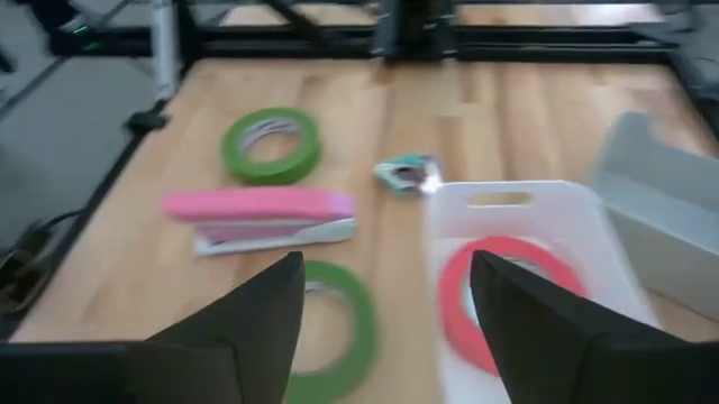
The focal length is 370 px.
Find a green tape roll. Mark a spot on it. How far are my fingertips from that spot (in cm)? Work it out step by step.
Where the fingertips would meet: pixel (392, 266), depth ≈ 10.9 cm
Green tape roll: pixel (283, 172), depth ≈ 41.3 cm
Forward = object depth − fingertip depth = 41.3 − 10.9 = 30.4 cm
Right of the fingertips ≈ -9.3 cm
Down from the fingertips ≈ -5.5 cm
Distance = √(forward² + right² + down²) = √(30.4² + (-9.3)² + (-5.5)²) = 32.3 cm
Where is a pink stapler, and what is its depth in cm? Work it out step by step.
Pixel: (245, 219)
Edges: (193, 224), (353, 210)
Size in pixels = √((353 − 193)² + (224 − 210)²) = 161 px
Actual size ≈ 14.8 cm
Depth = focal length × actual size / size in pixels = 370 × 14.8 / 161 = 34.0 cm
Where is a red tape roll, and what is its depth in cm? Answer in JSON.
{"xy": [465, 337], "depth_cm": 28.6}
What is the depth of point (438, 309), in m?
0.306
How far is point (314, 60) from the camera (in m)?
0.588
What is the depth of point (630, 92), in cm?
49.3
